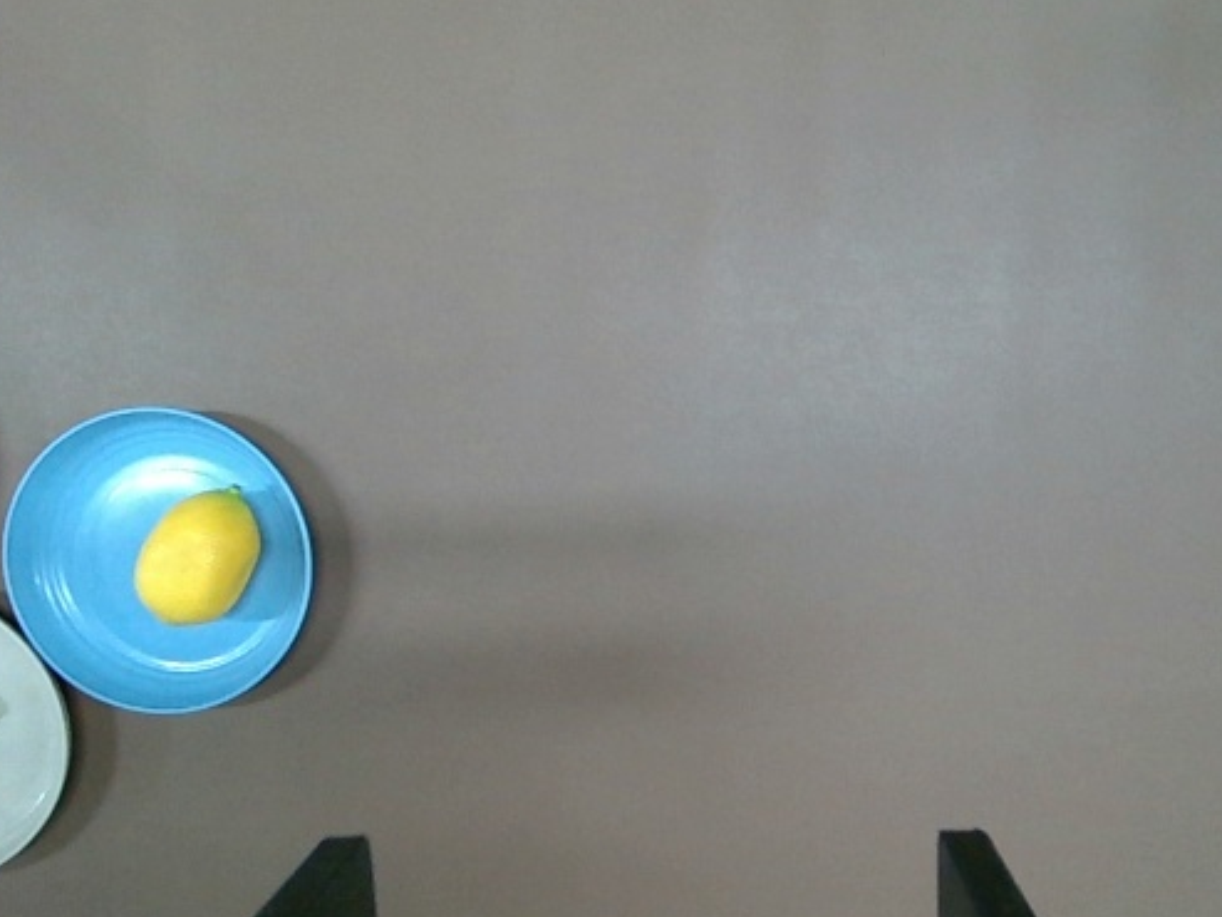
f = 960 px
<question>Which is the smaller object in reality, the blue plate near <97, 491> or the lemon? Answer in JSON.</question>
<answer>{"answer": "lemon"}</answer>
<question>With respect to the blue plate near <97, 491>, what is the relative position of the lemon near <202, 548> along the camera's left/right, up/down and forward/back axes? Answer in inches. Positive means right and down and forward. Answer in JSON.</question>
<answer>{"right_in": 3.9, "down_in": 1.4, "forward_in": -2.2}</answer>
